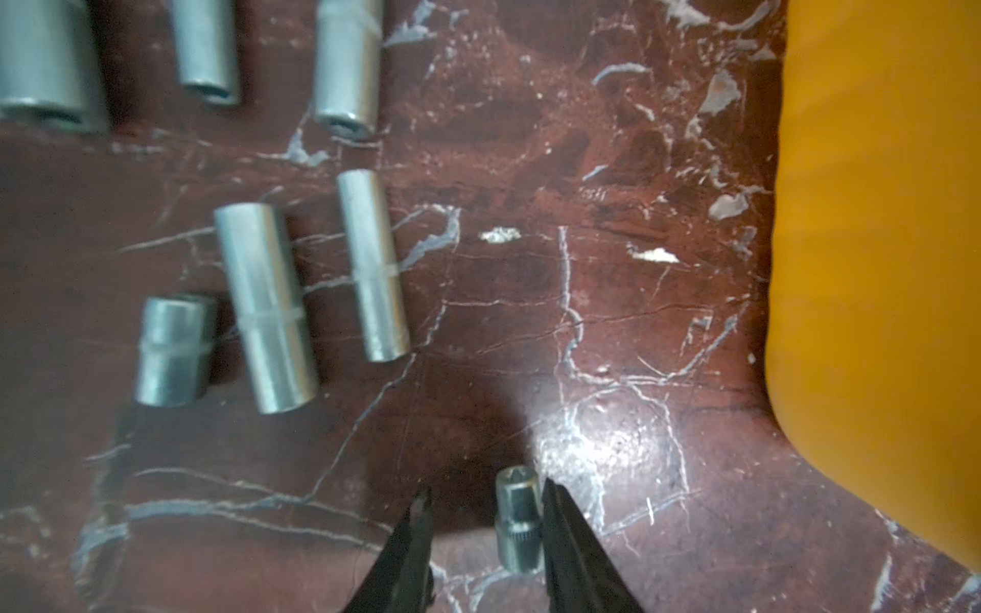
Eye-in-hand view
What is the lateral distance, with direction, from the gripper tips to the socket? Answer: 0.7 cm to the right
